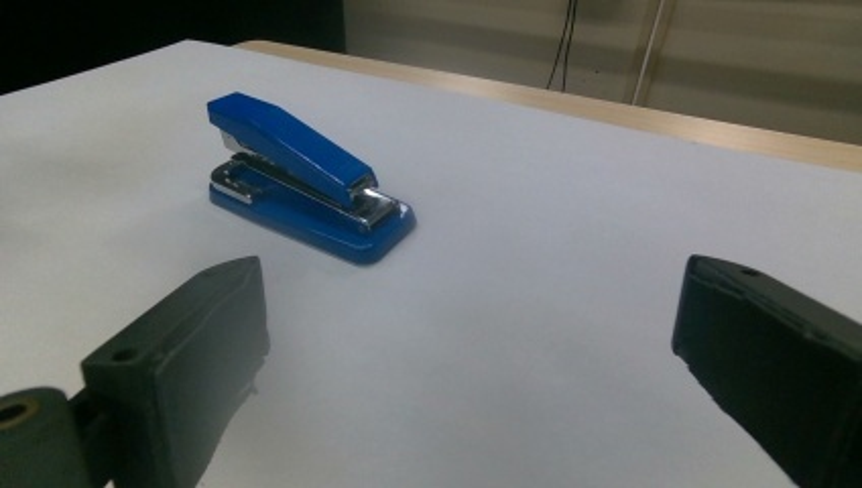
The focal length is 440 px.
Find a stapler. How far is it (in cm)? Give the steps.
Pixel: (295, 184)
Edges: (281, 233), (323, 136)
Apparent span = √((323 − 281)² + (233 − 136)²) = 106 px
Actual span ≈ 5.9 cm
Depth = focal length × actual span ÷ apparent span = 440 × 5.9 ÷ 106 = 24.5 cm
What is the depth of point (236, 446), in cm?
15.8
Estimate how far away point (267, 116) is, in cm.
24.6
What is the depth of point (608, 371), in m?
0.178
